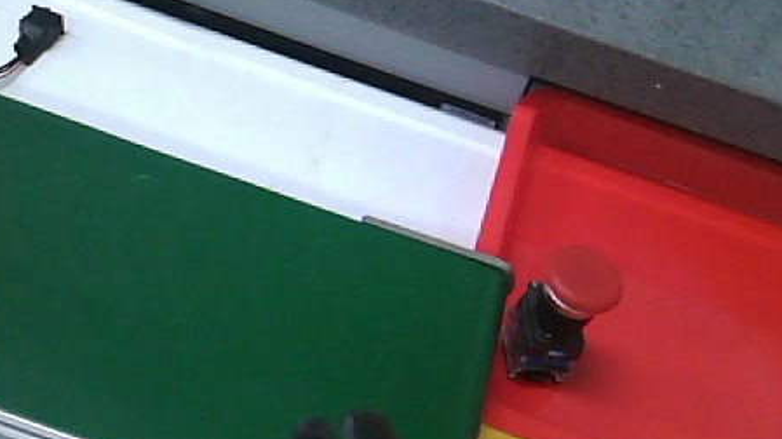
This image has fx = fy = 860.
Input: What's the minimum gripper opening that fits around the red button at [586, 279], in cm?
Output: Probably around 3.5 centimeters.
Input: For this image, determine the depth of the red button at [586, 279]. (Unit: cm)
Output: Its depth is about 40.5 centimeters.
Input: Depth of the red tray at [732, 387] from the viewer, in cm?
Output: About 48.0 centimeters.
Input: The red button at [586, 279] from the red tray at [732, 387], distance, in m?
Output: Straight line: 0.142 meters.
